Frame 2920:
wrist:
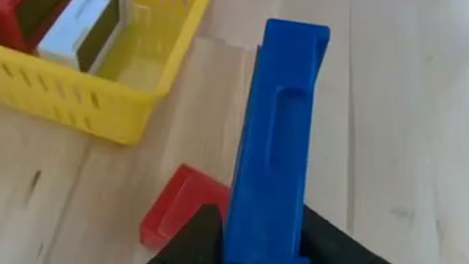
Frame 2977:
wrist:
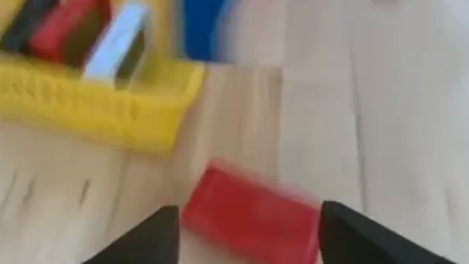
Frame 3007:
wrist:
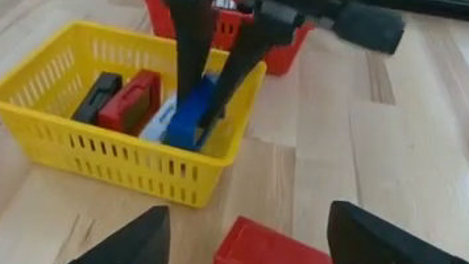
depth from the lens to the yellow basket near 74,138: 24.1 centimetres
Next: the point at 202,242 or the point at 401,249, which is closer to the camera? the point at 401,249
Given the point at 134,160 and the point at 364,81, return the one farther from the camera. the point at 364,81
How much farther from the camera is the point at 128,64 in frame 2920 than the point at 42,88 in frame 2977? 3.2 centimetres
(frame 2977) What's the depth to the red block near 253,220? 18.9 centimetres
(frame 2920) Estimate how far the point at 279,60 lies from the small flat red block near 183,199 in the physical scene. 8.9 centimetres
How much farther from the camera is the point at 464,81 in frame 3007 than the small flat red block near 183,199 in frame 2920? 26.5 centimetres
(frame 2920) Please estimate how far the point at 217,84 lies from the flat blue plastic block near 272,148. 14.1 centimetres
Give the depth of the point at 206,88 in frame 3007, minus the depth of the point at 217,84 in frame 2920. 4.5 centimetres
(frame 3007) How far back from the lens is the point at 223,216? 27.0 centimetres
